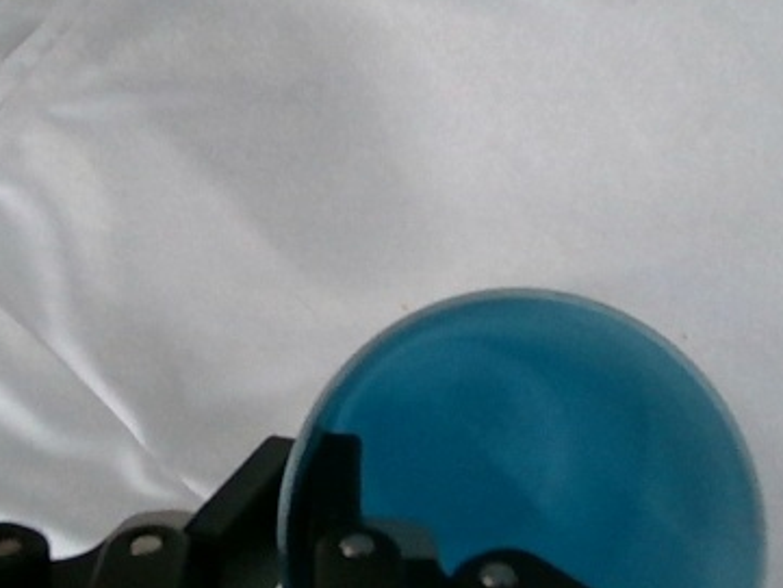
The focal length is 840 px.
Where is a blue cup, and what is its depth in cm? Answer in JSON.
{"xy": [523, 417], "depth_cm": 18.3}
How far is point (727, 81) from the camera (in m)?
0.285
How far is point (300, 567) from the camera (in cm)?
12.7
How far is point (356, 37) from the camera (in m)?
0.300
